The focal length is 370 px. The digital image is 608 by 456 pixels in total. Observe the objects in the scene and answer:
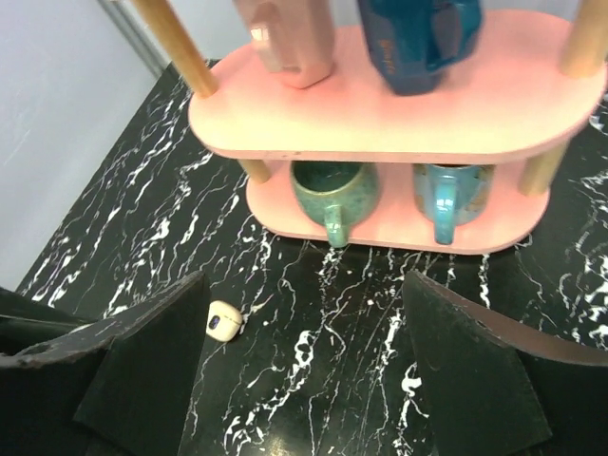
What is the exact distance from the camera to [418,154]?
306 millimetres

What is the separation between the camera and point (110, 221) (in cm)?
65.4

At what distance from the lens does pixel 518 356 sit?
0.067 meters

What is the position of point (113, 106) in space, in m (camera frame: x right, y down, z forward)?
(-0.417, -0.269, 0.791)

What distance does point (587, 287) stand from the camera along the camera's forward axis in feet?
1.293

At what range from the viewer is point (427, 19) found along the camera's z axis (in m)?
0.261

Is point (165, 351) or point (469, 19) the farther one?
point (469, 19)

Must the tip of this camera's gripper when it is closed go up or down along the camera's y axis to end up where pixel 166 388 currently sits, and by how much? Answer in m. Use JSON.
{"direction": "down", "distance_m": 0.025}

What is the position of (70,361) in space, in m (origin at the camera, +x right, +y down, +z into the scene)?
(-0.042, 0.023, 0.066)

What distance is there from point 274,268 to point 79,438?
1.467 feet

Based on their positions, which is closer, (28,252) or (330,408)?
(330,408)

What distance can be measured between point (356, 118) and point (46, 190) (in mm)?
649

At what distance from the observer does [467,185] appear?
1.191 ft

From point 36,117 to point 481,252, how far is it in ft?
2.508

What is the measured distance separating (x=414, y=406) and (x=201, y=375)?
0.259 m

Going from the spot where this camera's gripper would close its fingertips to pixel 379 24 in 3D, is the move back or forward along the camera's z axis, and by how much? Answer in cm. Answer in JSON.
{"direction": "forward", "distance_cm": 12.5}

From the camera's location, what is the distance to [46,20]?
2.136ft

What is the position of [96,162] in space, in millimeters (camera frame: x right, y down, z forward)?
(-430, -141, 751)

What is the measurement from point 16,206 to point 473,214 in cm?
74.8

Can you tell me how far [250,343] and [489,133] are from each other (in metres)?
0.356

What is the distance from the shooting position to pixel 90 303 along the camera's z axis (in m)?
0.578

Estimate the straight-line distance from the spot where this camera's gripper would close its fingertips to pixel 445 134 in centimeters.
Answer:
21.7

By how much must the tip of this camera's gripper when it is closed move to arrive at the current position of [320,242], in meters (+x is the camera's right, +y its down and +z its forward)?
(0.019, -0.005, 0.365)

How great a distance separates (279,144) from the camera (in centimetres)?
35.1

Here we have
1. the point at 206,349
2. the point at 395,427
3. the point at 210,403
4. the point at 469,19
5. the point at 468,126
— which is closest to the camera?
the point at 469,19

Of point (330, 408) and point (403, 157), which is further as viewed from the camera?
point (330, 408)

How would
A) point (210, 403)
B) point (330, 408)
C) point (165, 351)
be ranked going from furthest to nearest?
point (210, 403) → point (330, 408) → point (165, 351)
